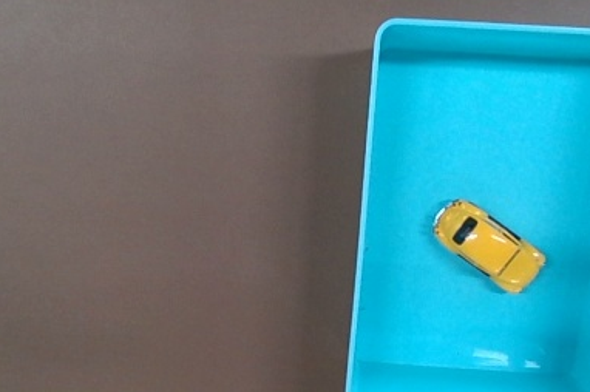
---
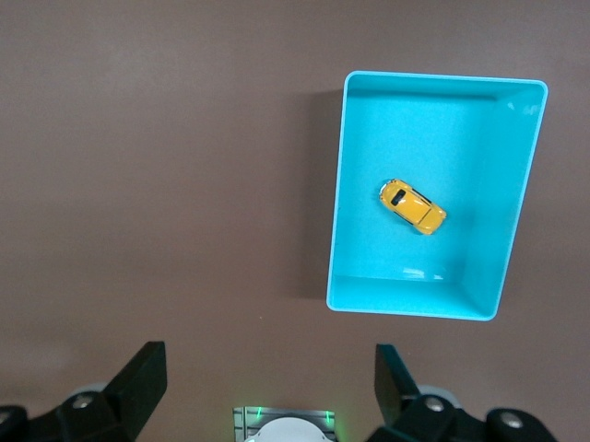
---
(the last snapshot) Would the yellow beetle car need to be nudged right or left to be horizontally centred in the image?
Left.
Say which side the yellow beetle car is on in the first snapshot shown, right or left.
Right.
